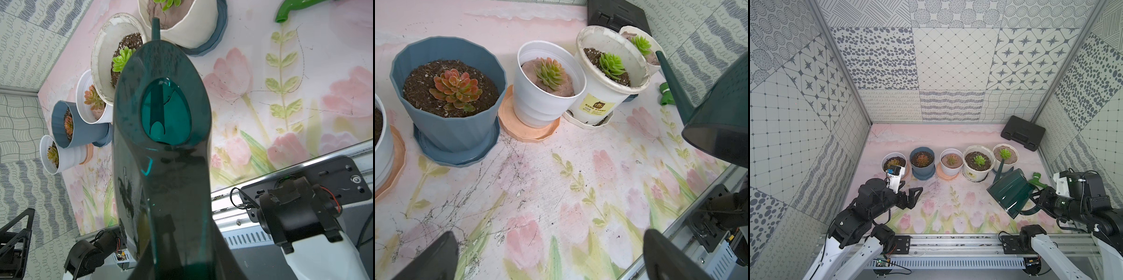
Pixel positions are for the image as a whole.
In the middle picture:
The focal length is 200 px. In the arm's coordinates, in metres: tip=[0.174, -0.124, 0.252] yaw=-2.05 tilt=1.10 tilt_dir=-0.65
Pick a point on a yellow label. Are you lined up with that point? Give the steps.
Yellow label: at (595, 106)
Spot straight below the gripper: (498, 262)
Gap right in the image ~ 0.150 m
Gap up in the image ~ 0.257 m
Image right, in the arm's axes = (cos(yaw), sin(yaw)) = (cos(-2.05), sin(-2.05)) = (-0.461, -0.887)
Image up, in the arm's axes = (-sin(yaw), cos(yaw)) = (0.887, -0.461)
Move = gap right * image right + gap up * image up = 0.150 * (-0.461, -0.887) + 0.257 * (0.887, -0.461) = (0.159, -0.252) m
Target = tip + move = (0.174, -0.124) + (0.159, -0.252) = (0.333, -0.376) m
Length of the move = sqrt(0.159**2 + (-0.252)**2) = 0.298 m
Lined up (within 0.02 m)? 0.298 >= 0.02, so no
